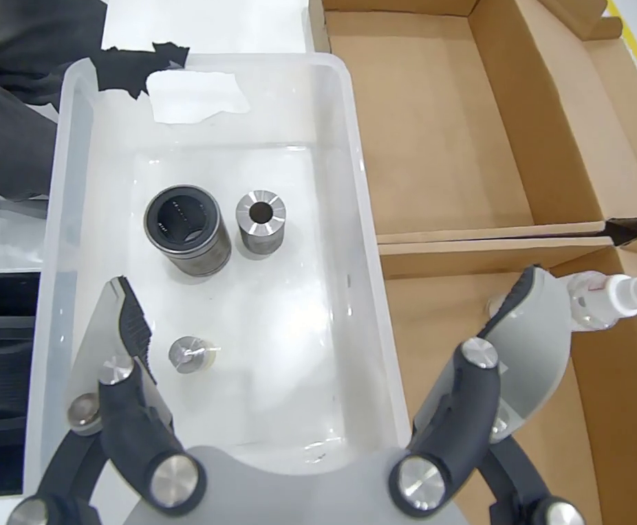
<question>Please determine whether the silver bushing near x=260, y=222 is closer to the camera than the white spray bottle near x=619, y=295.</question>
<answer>no</answer>
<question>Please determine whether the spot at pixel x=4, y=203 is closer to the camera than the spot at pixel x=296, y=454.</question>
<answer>no</answer>
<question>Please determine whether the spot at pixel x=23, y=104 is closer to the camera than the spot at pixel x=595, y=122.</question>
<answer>no</answer>
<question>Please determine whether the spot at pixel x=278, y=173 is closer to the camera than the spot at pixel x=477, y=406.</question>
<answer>no</answer>
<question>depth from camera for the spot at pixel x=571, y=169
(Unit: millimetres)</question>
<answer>287</answer>
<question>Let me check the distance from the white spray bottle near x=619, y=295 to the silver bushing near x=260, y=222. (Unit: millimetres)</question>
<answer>245</answer>
